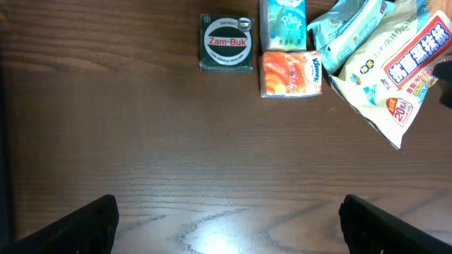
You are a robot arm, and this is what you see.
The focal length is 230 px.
Before the grasp: does the green Zam-Buk tin fit within a 100 millimeters grip aperture? Yes or no? yes
Distance of the barcode from the lens? 279 millimeters
